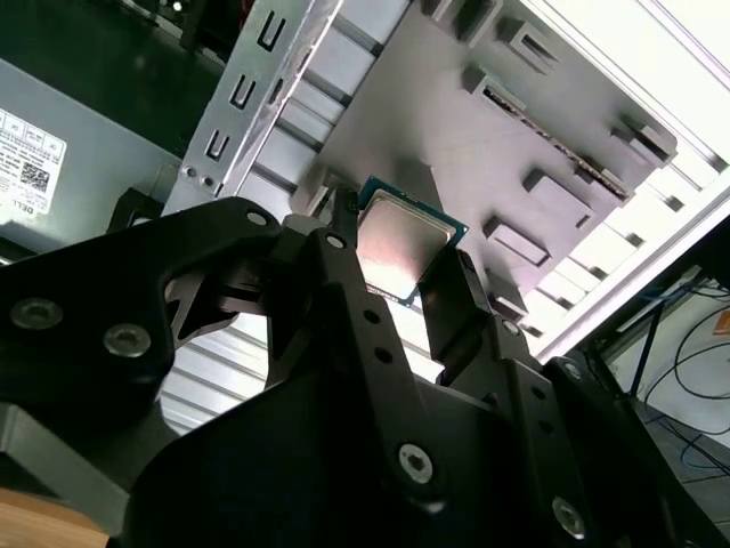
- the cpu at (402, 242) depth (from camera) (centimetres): 15
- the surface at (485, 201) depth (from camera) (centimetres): 35
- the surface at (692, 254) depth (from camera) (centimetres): 110
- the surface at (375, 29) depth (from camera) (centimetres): 30
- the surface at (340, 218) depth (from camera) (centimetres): 13
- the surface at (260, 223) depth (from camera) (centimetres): 11
